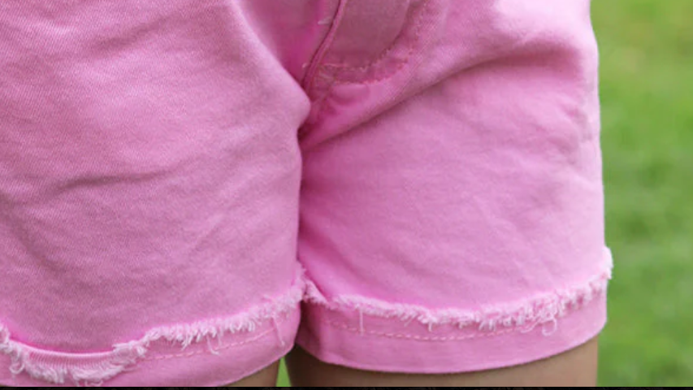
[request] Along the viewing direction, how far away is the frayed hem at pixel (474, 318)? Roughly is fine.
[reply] It's about 99 cm away.
